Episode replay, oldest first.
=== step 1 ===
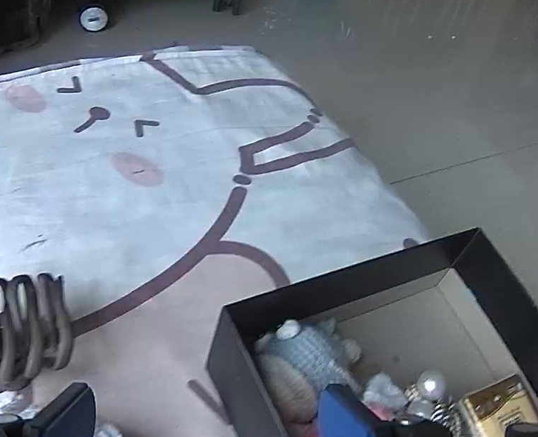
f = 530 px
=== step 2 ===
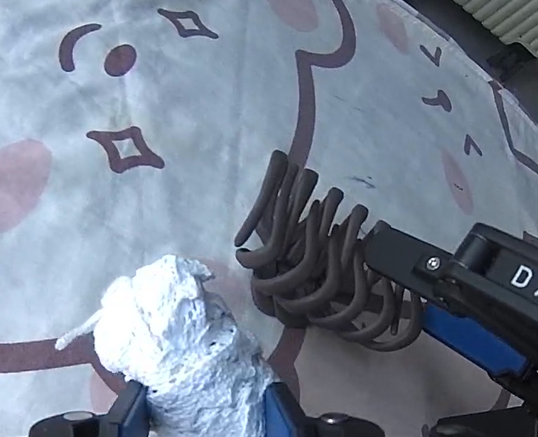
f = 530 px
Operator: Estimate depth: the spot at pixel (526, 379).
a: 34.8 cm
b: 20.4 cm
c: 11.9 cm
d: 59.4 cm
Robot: b: 20.4 cm
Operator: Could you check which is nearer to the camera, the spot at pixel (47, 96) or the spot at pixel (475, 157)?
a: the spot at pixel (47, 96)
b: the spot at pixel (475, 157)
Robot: a: the spot at pixel (47, 96)
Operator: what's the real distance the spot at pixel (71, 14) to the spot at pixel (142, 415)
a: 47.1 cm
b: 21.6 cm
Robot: b: 21.6 cm
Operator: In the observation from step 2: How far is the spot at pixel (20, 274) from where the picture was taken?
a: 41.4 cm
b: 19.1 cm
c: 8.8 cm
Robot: b: 19.1 cm
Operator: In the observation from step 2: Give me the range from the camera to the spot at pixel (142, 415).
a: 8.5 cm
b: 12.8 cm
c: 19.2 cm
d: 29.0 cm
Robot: b: 12.8 cm
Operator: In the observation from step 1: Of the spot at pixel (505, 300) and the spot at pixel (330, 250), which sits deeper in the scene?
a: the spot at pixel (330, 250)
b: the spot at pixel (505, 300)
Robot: a: the spot at pixel (330, 250)
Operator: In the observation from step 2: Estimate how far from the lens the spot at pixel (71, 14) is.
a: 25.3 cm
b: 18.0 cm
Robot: a: 25.3 cm
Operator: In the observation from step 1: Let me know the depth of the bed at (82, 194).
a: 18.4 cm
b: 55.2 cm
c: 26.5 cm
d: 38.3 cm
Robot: d: 38.3 cm
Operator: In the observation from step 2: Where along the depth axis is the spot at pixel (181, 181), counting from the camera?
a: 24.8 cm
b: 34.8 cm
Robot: a: 24.8 cm
